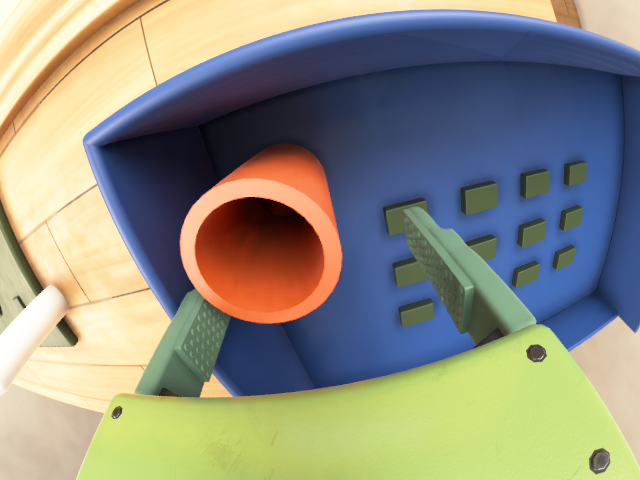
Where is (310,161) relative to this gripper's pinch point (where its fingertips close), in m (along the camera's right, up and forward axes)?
(-0.004, 0.049, 0.001)

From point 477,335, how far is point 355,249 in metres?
0.147

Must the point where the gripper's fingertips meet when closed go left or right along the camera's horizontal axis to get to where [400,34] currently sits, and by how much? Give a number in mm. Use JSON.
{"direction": "right", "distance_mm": 27}

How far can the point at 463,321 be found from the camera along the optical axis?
79mm

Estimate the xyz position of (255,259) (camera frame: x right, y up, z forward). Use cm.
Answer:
(-3.4, -1.0, 13.8)

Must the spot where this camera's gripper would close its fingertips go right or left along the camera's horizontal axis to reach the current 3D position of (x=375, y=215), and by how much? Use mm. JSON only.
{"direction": "right", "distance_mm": 45}

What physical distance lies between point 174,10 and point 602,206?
1.624 ft

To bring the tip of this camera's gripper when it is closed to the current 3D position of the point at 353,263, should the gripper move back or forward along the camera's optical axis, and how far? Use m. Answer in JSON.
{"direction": "forward", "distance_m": 0.078}

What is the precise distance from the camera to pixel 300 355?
0.899 ft

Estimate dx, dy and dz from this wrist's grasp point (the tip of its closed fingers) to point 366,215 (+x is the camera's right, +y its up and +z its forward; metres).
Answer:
(0.038, 0.024, 0.059)

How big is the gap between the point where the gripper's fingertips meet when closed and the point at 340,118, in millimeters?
94

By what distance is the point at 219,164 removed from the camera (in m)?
0.184

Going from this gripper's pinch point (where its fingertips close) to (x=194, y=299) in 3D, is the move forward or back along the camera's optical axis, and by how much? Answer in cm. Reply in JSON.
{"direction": "back", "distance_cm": 3.7}

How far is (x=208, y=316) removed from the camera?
109mm

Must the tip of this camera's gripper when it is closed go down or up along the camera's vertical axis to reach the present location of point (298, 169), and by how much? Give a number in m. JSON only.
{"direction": "up", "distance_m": 0.035}

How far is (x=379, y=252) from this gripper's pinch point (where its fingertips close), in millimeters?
90

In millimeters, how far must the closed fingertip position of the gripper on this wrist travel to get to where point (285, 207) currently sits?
63

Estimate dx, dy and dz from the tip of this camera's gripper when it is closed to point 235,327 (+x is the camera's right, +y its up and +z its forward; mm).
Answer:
(-51, -50, 11)

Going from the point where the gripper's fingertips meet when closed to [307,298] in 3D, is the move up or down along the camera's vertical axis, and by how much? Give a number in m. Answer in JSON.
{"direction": "down", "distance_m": 0.017}

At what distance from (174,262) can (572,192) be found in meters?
0.357
